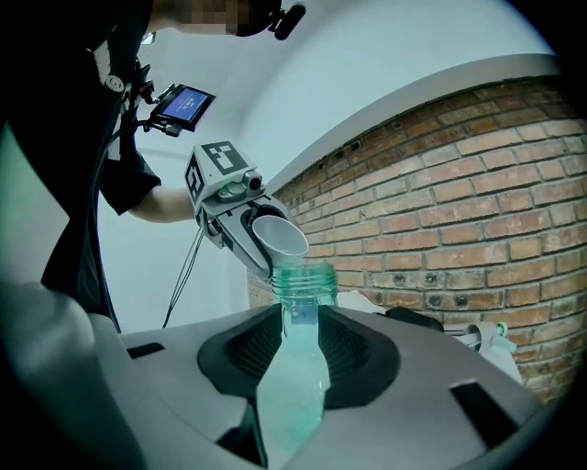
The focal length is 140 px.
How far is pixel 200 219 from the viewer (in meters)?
0.172

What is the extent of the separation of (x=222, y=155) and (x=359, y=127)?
1.587 ft

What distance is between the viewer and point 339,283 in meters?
0.526

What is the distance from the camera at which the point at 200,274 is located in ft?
3.951

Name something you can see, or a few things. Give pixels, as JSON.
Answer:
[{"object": "green container", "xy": [296, 367]}]

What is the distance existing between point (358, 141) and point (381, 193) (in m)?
0.254

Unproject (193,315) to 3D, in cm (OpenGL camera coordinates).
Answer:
(-103.2, -77.3, -109.0)

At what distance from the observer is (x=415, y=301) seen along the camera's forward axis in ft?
1.018

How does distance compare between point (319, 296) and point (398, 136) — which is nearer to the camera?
point (319, 296)

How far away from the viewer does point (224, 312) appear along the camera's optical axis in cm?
126.9

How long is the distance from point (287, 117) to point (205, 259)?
1.393 metres

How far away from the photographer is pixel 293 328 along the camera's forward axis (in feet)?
0.383

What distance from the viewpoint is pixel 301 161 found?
587mm

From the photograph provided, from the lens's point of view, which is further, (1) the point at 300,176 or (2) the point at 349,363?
(1) the point at 300,176

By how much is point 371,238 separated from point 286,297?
41.9cm

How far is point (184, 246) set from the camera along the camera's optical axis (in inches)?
45.13

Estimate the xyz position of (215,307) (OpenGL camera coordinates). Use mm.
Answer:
(-840, -731, -1240)

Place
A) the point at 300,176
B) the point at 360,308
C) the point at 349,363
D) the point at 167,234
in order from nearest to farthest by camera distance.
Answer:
the point at 349,363, the point at 360,308, the point at 300,176, the point at 167,234
